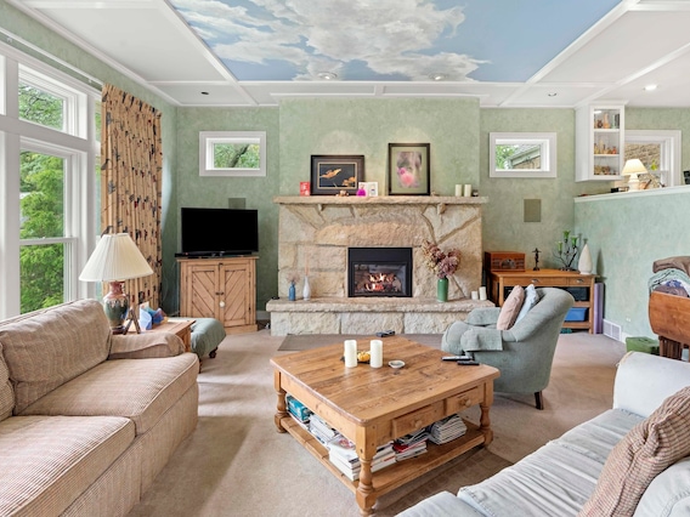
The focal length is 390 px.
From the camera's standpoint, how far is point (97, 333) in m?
2.43

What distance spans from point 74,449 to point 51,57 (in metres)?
3.15

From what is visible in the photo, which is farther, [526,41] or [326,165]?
[326,165]

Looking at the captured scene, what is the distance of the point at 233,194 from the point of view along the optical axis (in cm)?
545

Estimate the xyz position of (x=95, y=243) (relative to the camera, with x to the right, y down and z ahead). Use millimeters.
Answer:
(-2384, -145, 3787)

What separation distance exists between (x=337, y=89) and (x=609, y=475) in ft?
14.8

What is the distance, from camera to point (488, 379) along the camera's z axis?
221cm

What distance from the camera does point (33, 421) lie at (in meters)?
1.77

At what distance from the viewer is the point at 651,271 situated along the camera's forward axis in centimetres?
378

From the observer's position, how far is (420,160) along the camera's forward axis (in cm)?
489

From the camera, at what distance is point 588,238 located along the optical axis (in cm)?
494

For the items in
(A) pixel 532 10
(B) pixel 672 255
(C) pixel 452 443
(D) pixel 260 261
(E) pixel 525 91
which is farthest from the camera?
(D) pixel 260 261

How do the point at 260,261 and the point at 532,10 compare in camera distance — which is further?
the point at 260,261

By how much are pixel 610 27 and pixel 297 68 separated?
2.80 meters

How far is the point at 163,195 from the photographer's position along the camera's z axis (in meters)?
5.12

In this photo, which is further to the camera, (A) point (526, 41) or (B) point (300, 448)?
(A) point (526, 41)

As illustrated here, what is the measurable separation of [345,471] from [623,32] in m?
3.92

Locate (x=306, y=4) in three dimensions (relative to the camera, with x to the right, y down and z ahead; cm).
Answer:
(-28, -186, 284)

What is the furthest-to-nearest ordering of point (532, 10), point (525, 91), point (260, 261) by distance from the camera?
1. point (260, 261)
2. point (525, 91)
3. point (532, 10)

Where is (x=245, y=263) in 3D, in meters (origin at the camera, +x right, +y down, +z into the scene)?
(-1.23, 0.07, 4.89)

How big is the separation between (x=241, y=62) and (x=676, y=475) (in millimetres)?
4292

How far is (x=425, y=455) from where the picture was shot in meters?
2.03

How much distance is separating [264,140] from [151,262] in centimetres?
222
